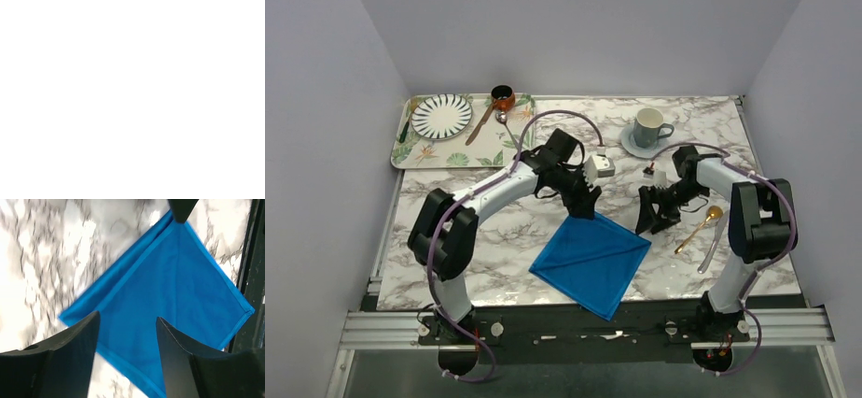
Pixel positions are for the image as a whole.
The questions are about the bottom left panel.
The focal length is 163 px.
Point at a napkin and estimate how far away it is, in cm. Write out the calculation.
Pixel: (178, 294)
Edges: (108, 362), (215, 261)
Size in the image = √((215 - 108)² + (362 - 261)²) = 147 px
Real size ≈ 24.2 cm
Depth = focal length · real size / size in the image = 163 · 24.2 / 147 = 26.8 cm
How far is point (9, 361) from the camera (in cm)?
4.3
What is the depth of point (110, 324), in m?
0.241
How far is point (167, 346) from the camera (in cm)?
9.4
